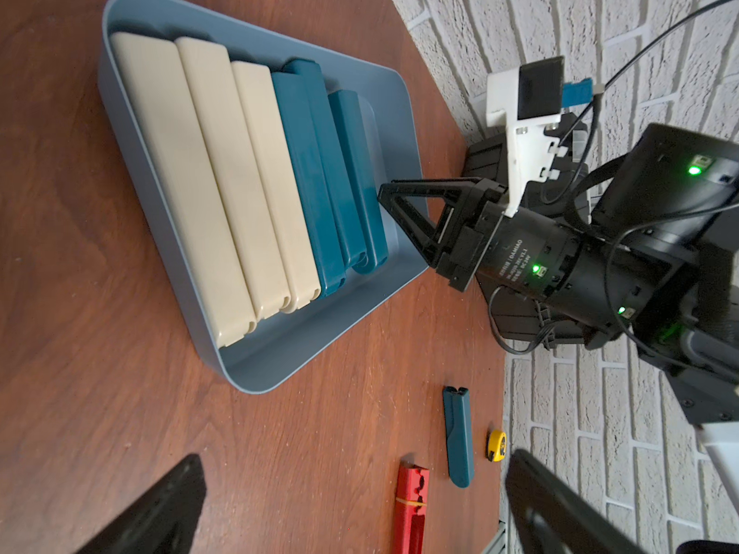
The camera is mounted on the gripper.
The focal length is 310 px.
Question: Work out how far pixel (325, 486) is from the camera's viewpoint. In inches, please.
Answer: 10.5 inches, roughly.

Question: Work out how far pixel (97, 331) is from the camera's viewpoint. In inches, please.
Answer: 5.8 inches, roughly.

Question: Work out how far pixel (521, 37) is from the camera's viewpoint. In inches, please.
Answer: 18.6 inches, roughly.

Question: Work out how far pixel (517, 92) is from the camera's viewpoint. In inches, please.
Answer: 8.6 inches, roughly.

